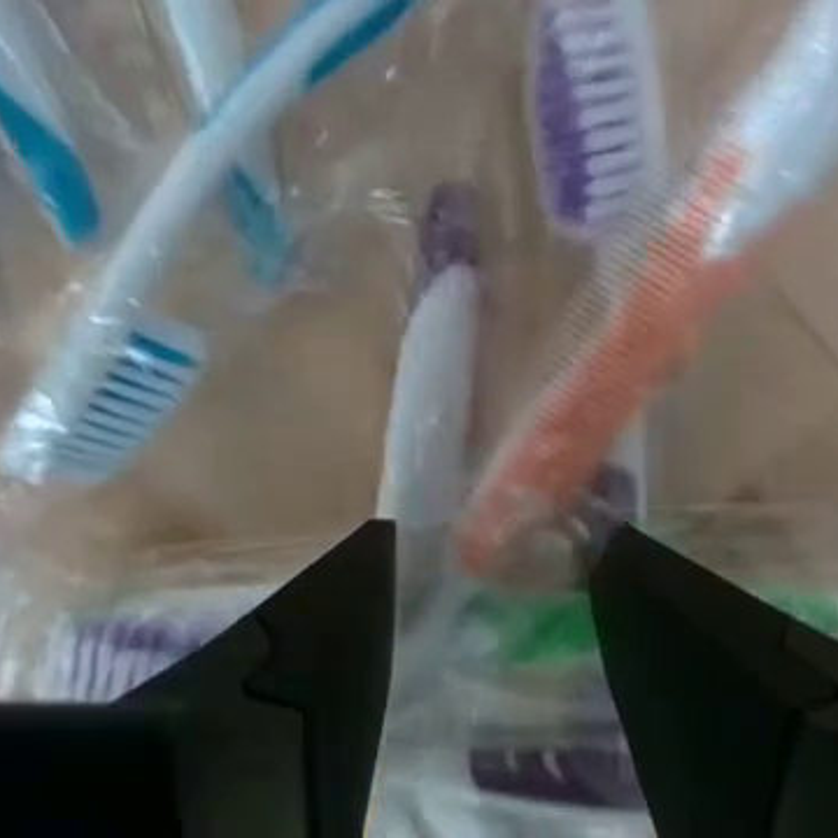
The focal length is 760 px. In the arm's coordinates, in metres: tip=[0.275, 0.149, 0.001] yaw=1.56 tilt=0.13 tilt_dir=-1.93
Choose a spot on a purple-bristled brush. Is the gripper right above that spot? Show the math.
Purple-bristled brush: at (597, 112)
Spot straight below the gripper: (497, 552)
Gap right in the picture: about 0.009 m
Gap up in the picture: about 0.058 m
Picture right, in the arm's axes = (cos(yaw), sin(yaw)) = (cos(1.56), sin(1.56)) = (0.011, 1.000)
Picture up, in the arm's axes = (-sin(yaw), cos(yaw)) = (-1.000, 0.011)
Move = gap right * picture right + gap up * picture up = 0.009 * (0.011, 1.000) + 0.058 * (-1.000, 0.011) = (-0.058, 0.010) m
Goal = tip + move = (0.275, 0.149) + (-0.058, 0.010) = (0.217, 0.159) m
Length of the move = sqrt((-0.058)^2 + 0.010^2) = 0.059 m
Lined up (within 0.02 m)? 0.059 >= 0.02, so no
